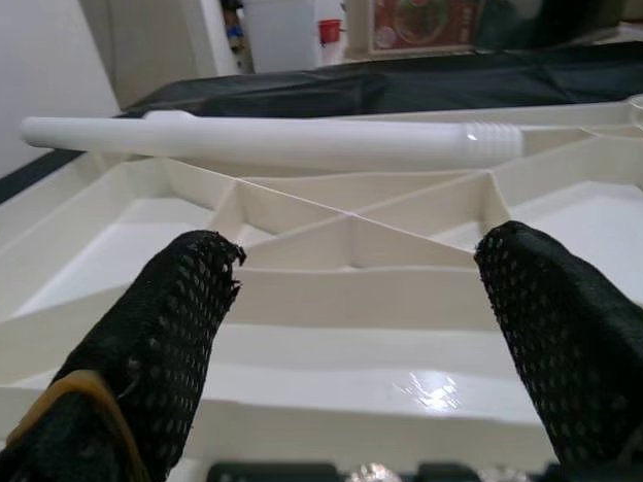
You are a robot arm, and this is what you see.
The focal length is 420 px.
How far is the spot at pixel [55, 231] from where the picture was taken in mm? Answer: 282
From the camera's point of view, is the spot at pixel [367, 45] or the spot at pixel [165, 349] farther away? Answer: spot at pixel [367, 45]
Estimate the camera's range to the spot at pixel [137, 378]. In mm, please. Answer: 60
What is the distance between the camera and the spot at pixel [107, 211] in mm? Answer: 321
Measure how far the spot at pixel [367, 45] and the spot at pixel [165, 349] are from each other. In mm, please. Answer: 799
